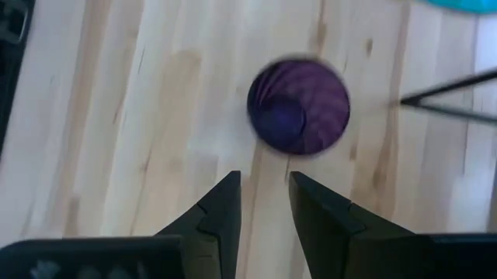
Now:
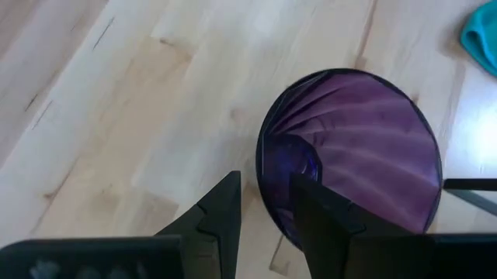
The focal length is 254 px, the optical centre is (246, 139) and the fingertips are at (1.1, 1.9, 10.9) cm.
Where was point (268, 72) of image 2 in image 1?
[255, 56]
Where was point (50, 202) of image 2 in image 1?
[145, 172]
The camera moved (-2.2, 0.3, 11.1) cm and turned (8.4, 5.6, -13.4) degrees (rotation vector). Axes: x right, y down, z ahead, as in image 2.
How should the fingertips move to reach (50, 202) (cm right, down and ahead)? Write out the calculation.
Match in image 1: (145, 172)
Lens distortion: small
Corrected for the turn = (145, 172) rotated by (-8.4, -5.6, 13.4) degrees = (102, 184)
Parallax in x = 102 - 50 = 52 px
Pixels from centre = 102 - 246 = -144 px
Depth = (focal length * move right - pixels from centre * move ahead) / parallax = (254 * (-2.2) - (-144) * 11.1) / 52 = (-558.8 - (-1598.4)) / 52 = 1039.6 / 52 = 20.0 cm
Right of the camera ~ -15.6 cm
Down from the camera ~ 5.0 cm
Offset = (right, down, depth) - fingertips = (-15.6, 5.0, 20.0) - (1.1, 1.9, 10.9) = (-16.7, 3.1, 9.1) cm
Is that point where the fingertips would close? no
